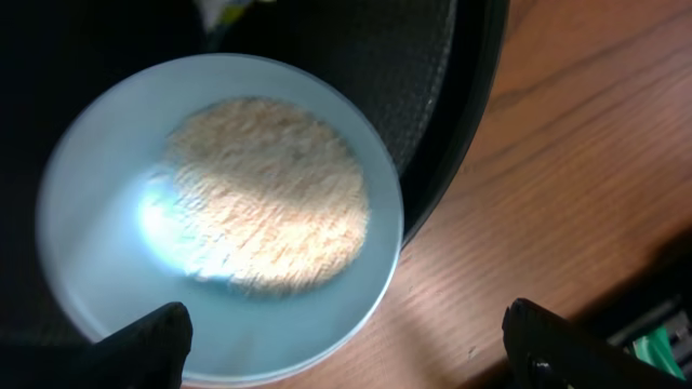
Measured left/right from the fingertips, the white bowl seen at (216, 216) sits 6cm to the left.
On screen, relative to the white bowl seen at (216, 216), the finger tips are lower.
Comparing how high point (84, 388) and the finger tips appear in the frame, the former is lower.
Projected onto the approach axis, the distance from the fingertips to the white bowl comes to 6cm.
